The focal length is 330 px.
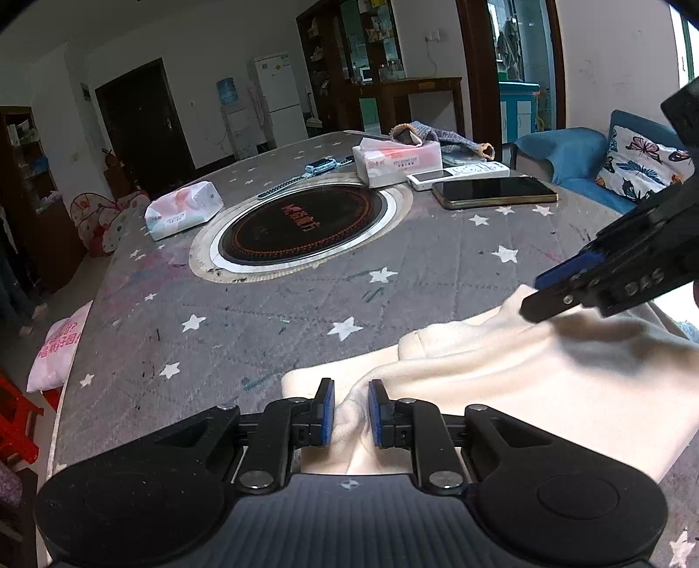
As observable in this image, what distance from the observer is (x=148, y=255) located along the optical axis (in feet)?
1.493

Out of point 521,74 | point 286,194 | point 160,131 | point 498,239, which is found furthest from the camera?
point 160,131

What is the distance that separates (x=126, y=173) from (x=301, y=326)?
4.601m

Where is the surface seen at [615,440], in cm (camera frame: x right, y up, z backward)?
(14.2, -7.2, -12.0)

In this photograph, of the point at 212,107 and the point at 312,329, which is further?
the point at 212,107

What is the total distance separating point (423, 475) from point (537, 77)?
4.340 meters

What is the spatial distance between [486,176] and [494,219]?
5.20 inches

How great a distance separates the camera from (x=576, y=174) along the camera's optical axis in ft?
3.611

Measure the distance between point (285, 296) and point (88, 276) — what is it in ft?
10.400

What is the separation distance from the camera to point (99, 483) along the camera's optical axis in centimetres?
4.5

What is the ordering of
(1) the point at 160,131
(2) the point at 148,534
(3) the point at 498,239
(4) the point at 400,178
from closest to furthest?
(2) the point at 148,534
(3) the point at 498,239
(4) the point at 400,178
(1) the point at 160,131

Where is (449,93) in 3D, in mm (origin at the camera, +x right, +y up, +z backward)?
(817, 1785, -2193)

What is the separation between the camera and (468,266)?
0.274 metres

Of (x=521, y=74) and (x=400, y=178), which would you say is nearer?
(x=400, y=178)

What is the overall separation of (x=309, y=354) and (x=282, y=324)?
0.045 metres

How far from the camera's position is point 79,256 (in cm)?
272.7

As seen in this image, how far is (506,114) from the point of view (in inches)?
96.58

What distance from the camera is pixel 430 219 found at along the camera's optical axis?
0.353m

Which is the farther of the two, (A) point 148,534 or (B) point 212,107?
(B) point 212,107

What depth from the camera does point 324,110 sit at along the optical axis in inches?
158.93

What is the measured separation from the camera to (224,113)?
375.6 centimetres

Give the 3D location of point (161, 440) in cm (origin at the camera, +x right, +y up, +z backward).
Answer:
(-4.8, -3.4, -6.8)

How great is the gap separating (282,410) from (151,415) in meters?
0.177
